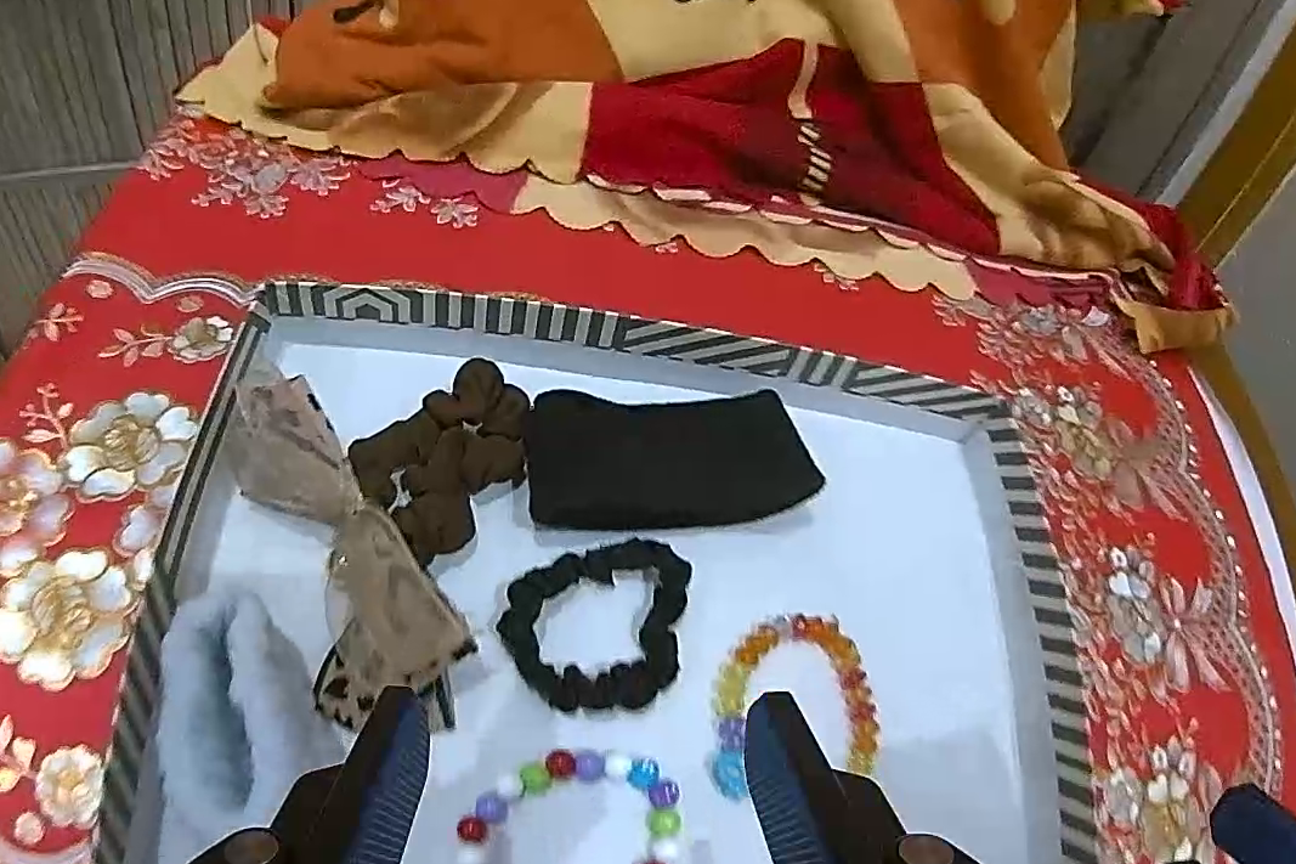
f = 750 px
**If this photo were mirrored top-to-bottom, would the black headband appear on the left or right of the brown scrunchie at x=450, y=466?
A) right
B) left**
A

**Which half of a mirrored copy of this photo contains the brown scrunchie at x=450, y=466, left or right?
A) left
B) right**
B

